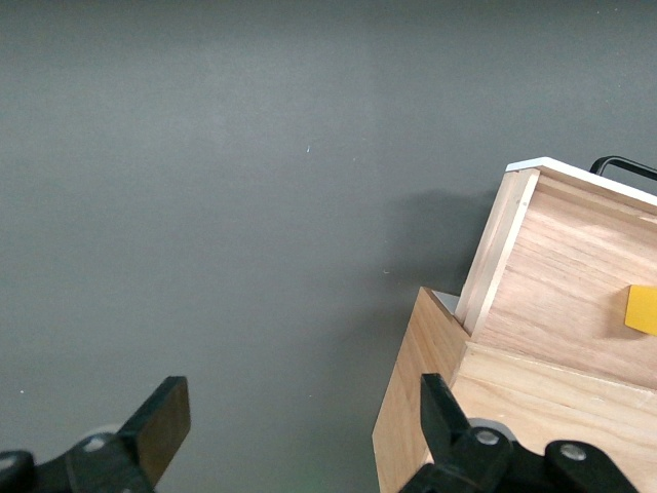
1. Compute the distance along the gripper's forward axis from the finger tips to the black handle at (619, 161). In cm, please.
25.5
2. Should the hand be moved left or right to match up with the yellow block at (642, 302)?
right
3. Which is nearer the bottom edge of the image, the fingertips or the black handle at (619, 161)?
the fingertips
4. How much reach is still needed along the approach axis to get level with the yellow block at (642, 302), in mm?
270
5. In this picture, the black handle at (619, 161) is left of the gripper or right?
right
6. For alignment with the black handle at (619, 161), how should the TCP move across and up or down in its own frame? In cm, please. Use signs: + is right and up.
(30.6, 13.2)
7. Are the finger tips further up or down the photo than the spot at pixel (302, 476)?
up
